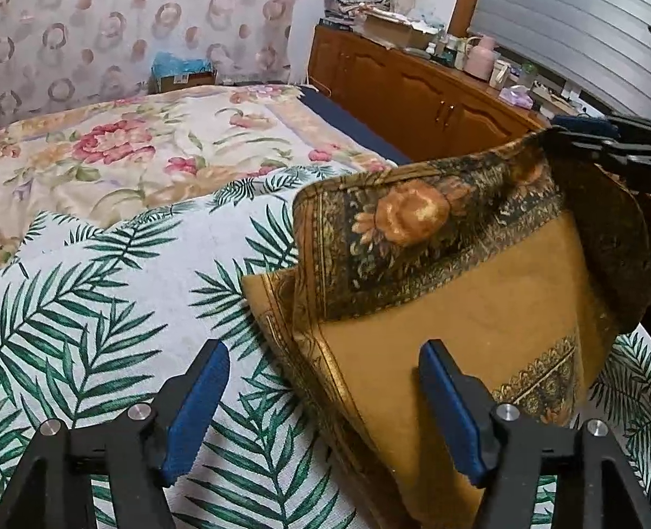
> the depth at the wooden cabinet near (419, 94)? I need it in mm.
about 1474 mm
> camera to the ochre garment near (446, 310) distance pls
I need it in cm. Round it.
about 14 cm
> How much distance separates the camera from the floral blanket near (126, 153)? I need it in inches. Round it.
about 29 in
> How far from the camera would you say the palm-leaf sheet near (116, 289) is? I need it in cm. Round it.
about 17 cm
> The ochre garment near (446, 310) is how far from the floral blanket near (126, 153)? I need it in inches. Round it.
about 35 in
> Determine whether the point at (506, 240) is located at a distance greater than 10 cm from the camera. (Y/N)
Y
